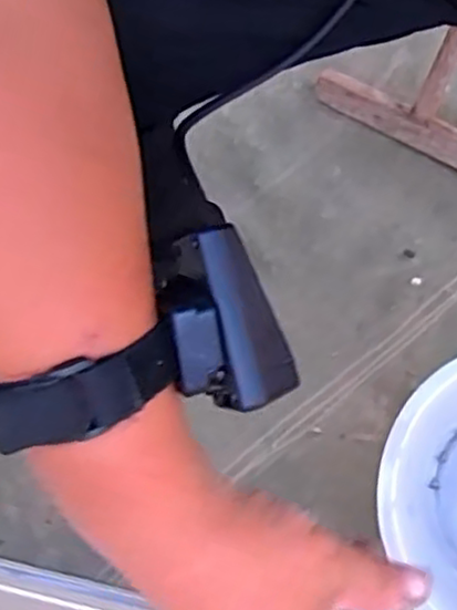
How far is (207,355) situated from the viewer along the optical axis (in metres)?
0.28

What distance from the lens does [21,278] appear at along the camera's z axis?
0.23m

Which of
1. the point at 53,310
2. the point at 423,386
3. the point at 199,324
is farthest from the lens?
the point at 423,386

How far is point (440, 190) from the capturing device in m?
0.72

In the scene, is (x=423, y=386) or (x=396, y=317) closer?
(x=423, y=386)

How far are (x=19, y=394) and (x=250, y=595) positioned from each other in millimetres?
116

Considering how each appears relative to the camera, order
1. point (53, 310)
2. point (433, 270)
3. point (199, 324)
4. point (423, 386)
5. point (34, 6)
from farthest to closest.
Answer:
point (433, 270)
point (423, 386)
point (199, 324)
point (53, 310)
point (34, 6)

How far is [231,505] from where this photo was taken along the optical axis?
0.956ft

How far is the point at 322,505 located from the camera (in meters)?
0.67

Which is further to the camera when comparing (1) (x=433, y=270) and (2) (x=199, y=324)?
(1) (x=433, y=270)

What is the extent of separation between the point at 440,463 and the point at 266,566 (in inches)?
16.80

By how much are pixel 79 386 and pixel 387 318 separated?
505 millimetres

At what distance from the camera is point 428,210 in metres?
0.72

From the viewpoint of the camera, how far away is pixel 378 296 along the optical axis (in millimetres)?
714

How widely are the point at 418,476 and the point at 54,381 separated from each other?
50.8 centimetres

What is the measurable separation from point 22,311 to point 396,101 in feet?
1.93

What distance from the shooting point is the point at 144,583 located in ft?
0.90

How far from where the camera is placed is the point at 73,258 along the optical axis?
23.7cm

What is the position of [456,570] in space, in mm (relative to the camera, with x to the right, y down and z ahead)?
(199, 230, 667)

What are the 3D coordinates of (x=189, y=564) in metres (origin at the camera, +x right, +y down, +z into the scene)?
(-0.013, 0.091, 0.280)

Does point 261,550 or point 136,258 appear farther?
point 261,550

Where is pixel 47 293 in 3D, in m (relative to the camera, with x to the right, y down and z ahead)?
(-0.055, -0.004, 0.237)

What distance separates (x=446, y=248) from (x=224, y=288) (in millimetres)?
483
